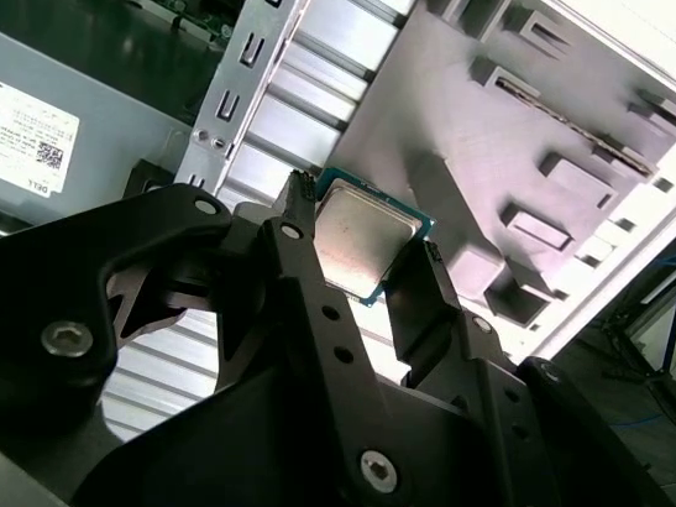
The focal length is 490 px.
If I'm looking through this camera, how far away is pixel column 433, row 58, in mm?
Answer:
Roughly 334 millimeters.
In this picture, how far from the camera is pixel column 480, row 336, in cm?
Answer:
Roughly 11.7 centimeters.
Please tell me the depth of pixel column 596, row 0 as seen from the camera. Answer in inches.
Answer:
Roughly 12.4 inches.
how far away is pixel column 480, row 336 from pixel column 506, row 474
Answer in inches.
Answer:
Roughly 1.8 inches.
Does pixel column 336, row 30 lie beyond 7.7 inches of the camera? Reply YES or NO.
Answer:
YES.
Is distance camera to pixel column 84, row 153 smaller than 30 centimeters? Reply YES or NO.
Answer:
YES.
